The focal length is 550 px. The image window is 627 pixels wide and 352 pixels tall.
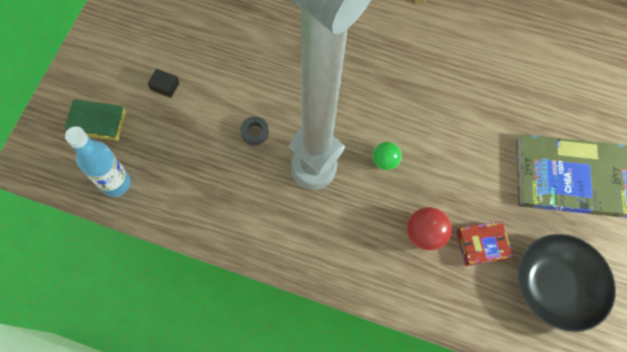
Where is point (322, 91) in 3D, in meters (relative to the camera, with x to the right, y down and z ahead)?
(0.011, -0.111, 0.728)

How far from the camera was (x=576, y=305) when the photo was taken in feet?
3.44

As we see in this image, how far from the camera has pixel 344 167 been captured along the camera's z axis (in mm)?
1120

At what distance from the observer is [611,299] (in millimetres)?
1025

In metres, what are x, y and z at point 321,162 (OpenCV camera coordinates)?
(0.013, -0.024, 0.973)

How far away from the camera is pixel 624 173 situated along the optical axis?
1.13m

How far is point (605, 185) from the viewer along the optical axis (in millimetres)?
1116

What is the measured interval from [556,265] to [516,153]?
235 millimetres

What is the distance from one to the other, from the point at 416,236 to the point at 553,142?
14.45 inches

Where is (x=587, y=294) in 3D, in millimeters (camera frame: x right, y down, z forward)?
(513, 222, 1055)

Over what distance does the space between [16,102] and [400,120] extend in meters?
1.42

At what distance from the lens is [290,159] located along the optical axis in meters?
1.12

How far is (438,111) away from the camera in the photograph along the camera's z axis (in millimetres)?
1176

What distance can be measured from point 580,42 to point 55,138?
1154 mm

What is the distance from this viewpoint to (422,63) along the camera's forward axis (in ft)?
3.98

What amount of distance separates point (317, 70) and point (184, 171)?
0.51m

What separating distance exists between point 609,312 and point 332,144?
58.3 cm

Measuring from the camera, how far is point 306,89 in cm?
74.0
